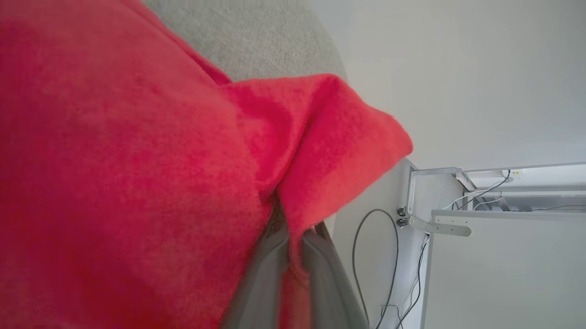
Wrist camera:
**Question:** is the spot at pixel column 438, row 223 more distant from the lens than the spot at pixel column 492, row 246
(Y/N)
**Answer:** Y

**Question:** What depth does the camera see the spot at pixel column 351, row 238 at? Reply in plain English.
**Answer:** The depth is 29.1 inches.

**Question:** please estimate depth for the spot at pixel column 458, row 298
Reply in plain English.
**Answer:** Close to 31.2 inches.

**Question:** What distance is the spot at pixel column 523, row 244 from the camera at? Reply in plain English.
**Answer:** The camera is 28.3 inches from the spot at pixel column 523, row 244.

